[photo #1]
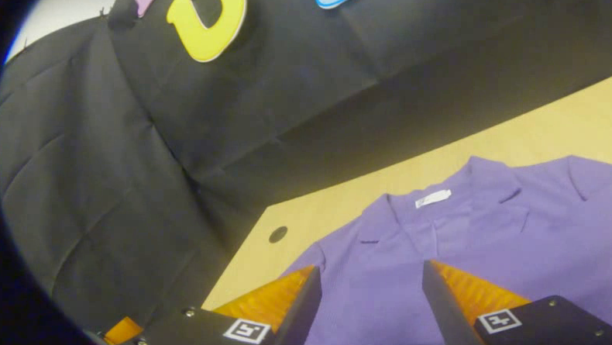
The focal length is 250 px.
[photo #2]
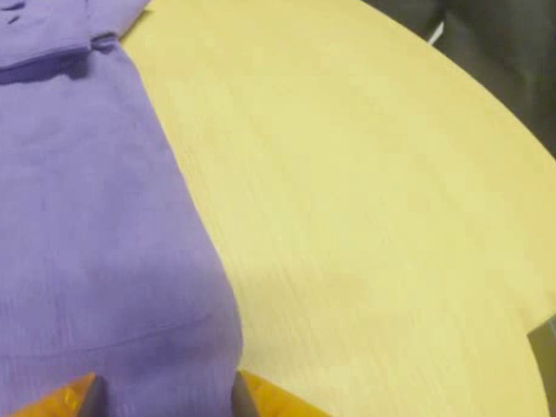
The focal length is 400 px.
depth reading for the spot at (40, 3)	34.1 centimetres
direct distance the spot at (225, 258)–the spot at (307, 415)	9.1 centimetres
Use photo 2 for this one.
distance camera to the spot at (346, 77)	33.4 centimetres
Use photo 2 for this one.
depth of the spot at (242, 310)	16.2 centimetres
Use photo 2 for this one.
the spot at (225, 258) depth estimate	17.8 centimetres
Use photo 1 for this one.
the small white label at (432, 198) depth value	30.9 centimetres
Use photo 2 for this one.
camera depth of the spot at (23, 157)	17.5 centimetres
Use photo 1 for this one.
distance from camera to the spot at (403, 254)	25.2 centimetres
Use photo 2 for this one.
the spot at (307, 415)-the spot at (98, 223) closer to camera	the spot at (307, 415)
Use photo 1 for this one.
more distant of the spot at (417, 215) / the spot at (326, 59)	the spot at (326, 59)
